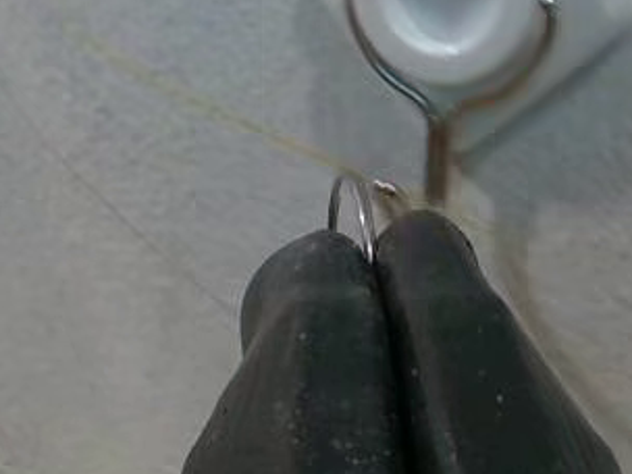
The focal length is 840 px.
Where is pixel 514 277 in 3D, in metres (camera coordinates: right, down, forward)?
(0.030, 0.006, 0.126)

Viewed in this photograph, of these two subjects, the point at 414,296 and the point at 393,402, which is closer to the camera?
the point at 393,402

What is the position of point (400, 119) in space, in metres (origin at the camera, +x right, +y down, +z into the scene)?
(0.013, -0.018, 0.127)

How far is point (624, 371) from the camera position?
0.402 ft

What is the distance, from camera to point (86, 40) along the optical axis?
0.550 feet

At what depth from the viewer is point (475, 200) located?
12.4 centimetres

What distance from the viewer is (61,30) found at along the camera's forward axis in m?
0.171

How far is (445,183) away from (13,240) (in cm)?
12.4

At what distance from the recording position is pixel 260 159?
5.89 inches

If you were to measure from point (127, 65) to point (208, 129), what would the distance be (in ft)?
0.075

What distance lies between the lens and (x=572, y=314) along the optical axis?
124 mm

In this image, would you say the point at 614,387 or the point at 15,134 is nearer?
the point at 614,387

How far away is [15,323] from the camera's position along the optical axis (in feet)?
0.721

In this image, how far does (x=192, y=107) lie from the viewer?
156 millimetres

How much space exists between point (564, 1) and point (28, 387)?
0.177 m

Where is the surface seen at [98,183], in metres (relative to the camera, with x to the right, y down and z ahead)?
(-0.046, -0.011, 0.180)

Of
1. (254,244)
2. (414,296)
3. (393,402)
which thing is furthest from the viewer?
(254,244)

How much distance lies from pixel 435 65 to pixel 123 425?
128 millimetres

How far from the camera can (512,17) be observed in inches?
4.33

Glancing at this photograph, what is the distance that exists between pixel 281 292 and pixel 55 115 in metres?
0.111

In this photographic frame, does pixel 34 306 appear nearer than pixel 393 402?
No

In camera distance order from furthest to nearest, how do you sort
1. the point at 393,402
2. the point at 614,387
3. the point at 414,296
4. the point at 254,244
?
the point at 254,244
the point at 614,387
the point at 414,296
the point at 393,402
